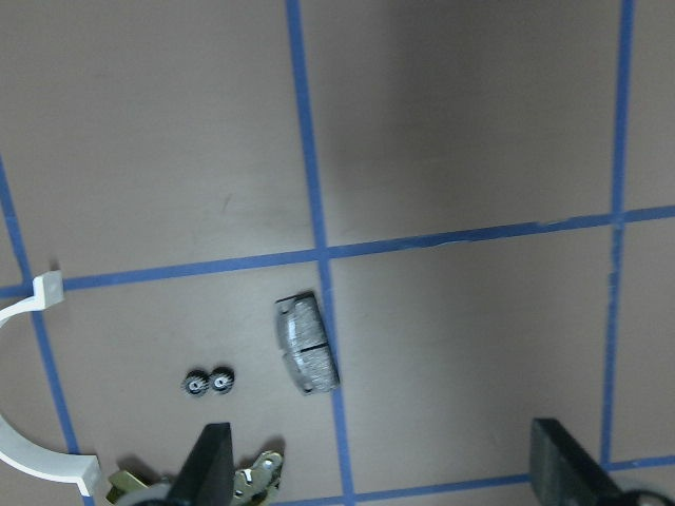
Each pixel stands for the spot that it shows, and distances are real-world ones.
Prompt: What is the distance between point (594, 344) and point (522, 84), measured point to point? Tell me briefly.
Response: About 9.1 inches apart.

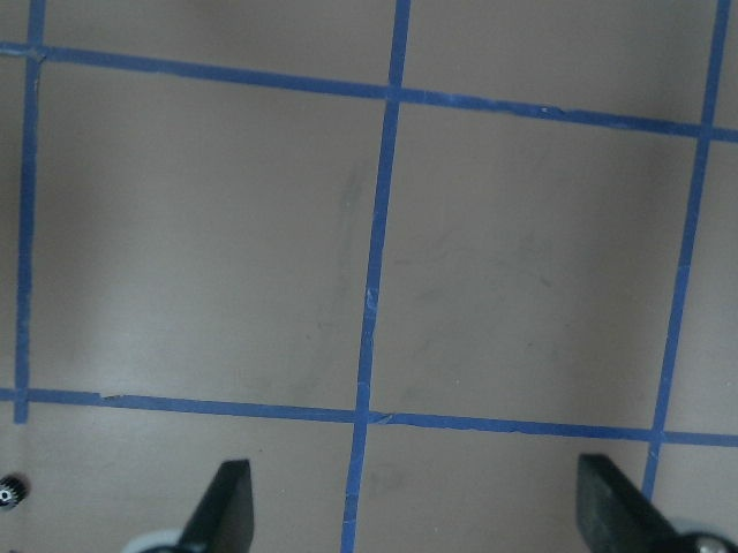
Prompt: What is the distance between point (400, 398) and point (616, 85), measured point to point? Tell me briefly.
Response: About 11.1 inches apart.

